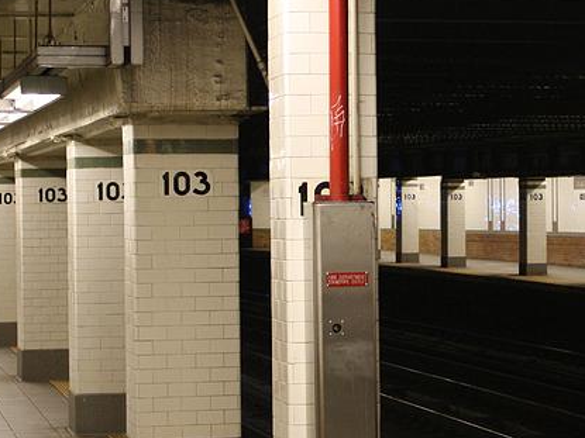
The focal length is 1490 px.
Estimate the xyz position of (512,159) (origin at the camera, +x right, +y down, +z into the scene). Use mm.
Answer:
(4931, -1330, 33224)

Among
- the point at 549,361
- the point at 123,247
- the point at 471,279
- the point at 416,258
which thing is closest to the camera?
the point at 123,247

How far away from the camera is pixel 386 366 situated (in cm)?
2565

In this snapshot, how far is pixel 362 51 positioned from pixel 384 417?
41.5ft

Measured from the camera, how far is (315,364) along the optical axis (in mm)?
7396

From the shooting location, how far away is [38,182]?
60.0 ft

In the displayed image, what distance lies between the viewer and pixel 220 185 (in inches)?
447

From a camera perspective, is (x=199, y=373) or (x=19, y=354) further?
(x=19, y=354)

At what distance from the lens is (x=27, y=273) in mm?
18594

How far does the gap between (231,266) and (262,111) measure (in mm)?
1212

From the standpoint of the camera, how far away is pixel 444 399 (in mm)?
21156

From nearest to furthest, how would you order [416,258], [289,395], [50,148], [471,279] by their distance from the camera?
[289,395] → [50,148] → [471,279] → [416,258]

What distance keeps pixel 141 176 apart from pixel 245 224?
35.0 metres

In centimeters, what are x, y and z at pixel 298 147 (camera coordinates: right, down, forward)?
(3, -36, 748)

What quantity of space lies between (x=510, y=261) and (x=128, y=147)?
37235mm

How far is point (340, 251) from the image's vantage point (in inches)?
285

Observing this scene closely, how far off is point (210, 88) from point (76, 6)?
91.5 inches

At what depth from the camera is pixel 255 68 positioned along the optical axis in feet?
38.8

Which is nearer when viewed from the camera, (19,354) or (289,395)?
(289,395)

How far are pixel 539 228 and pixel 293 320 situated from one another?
109 ft

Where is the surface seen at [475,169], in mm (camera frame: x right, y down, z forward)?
(4351, -1174, 35234)

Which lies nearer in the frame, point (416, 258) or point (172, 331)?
point (172, 331)

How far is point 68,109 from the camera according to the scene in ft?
45.8
